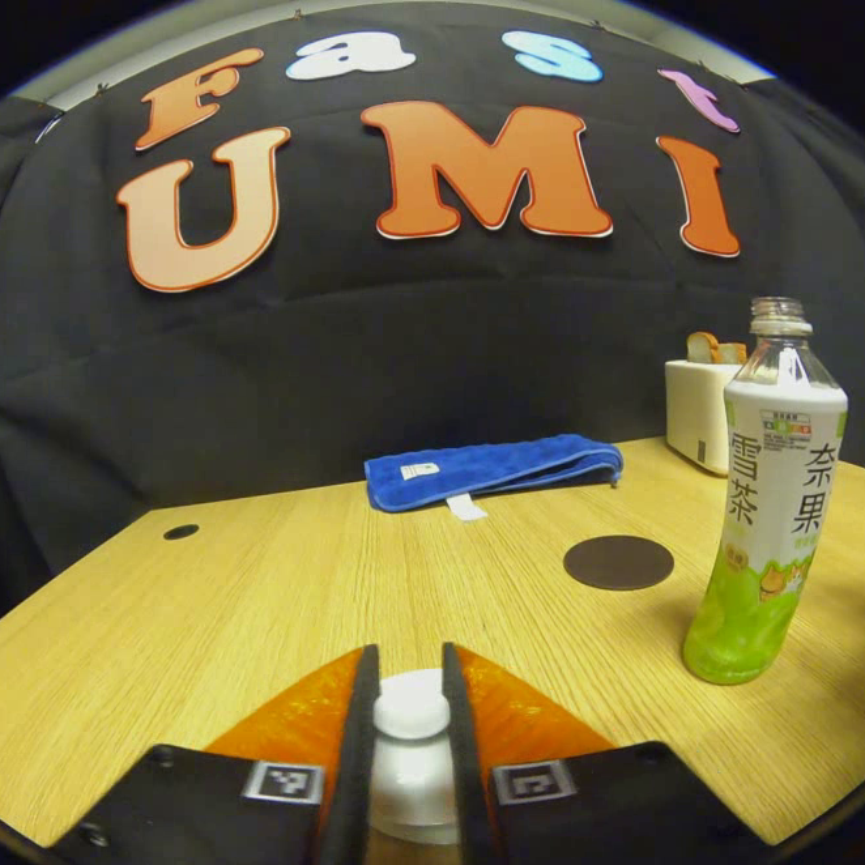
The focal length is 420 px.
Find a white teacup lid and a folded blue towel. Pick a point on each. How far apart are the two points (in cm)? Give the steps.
White teacup lid: pixel (410, 771), depth ≈ 8.5 cm
Folded blue towel: pixel (489, 468), depth ≈ 55.8 cm
Offset across the image ≈ 15.7 cm
Depth offset = 55.8 - 8.5 = 47.3 cm
Distance = √(offset across the image² + depth offset²) = √(15.7² + 47.3²) = 49.8 cm
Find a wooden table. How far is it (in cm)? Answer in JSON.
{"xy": [247, 588], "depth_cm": 37.4}
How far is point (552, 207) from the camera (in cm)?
45.9
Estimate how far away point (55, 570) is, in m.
0.582
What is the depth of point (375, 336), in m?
0.566
